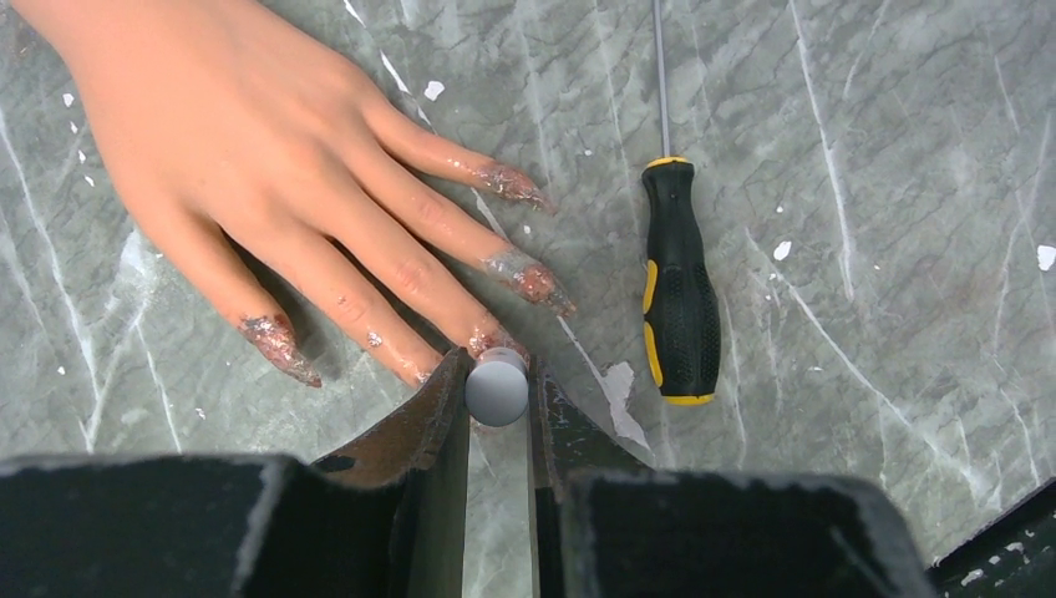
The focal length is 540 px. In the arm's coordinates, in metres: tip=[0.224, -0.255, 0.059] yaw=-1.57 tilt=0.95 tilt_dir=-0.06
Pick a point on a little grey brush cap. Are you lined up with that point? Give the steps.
Little grey brush cap: at (497, 390)
Spot straight below the gripper: (504, 365)
Error right in the picture ≈ -0.002 m
Error up in the picture ≈ -0.004 m
Picture right, in the arm's axes = (cos(yaw), sin(yaw)) = (cos(-1.57), sin(-1.57)) = (0.001, -1.000)
Picture up, in the arm's axes = (-sin(yaw), cos(yaw)) = (1.000, 0.001)
Move = error right · picture right + error up · picture up = -0.002 · (0.001, -1.000) + (-0.004) · (1.000, 0.001) = (-0.004, 0.002) m
Goal = tip + move = (0.224, -0.255) + (-0.004, 0.002) = (0.220, -0.253) m
Distance to move = √((-0.004)² + 0.002²) = 0.004 m
Lined up (within 0.02 m)? 0.004 < 0.02, so yes
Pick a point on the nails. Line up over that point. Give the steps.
Nails: at (538, 282)
Spot straight below the gripper: (504, 365)
Error right in the picture ≈ 0.012 m
Error up in the picture ≈ 0.026 m
Picture right, in the arm's axes = (cos(yaw), sin(yaw)) = (cos(-1.57), sin(-1.57)) = (0.001, -1.000)
Picture up, in the arm's axes = (-sin(yaw), cos(yaw)) = (1.000, 0.001)
Move = error right · picture right + error up · picture up = 0.012 · (0.001, -1.000) + 0.026 · (1.000, 0.001) = (0.026, -0.012) m
Goal = tip + move = (0.224, -0.255) + (0.026, -0.012) = (0.250, -0.267) m
Distance to move = √(0.026² + (-0.012)²) = 0.029 m
Lined up to begin with (within 0.02 m)? 0.029 ≥ 0.02, so no
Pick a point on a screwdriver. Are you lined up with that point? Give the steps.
Screwdriver: at (679, 299)
Spot straight below the gripper: (504, 365)
Error right in the picture ≈ 0.058 m
Error up in the picture ≈ 0.021 m
Picture right, in the arm's axes = (cos(yaw), sin(yaw)) = (cos(-1.57), sin(-1.57)) = (0.001, -1.000)
Picture up, in the arm's axes = (-sin(yaw), cos(yaw)) = (1.000, 0.001)
Move = error right · picture right + error up · picture up = 0.058 · (0.001, -1.000) + 0.021 · (1.000, 0.001) = (0.021, -0.058) m
Goal = tip + move = (0.224, -0.255) + (0.021, -0.058) = (0.245, -0.313) m
Distance to move = √(0.021² + (-0.058)²) = 0.062 m
Lined up (within 0.02 m)? 0.062 ≥ 0.02, so no
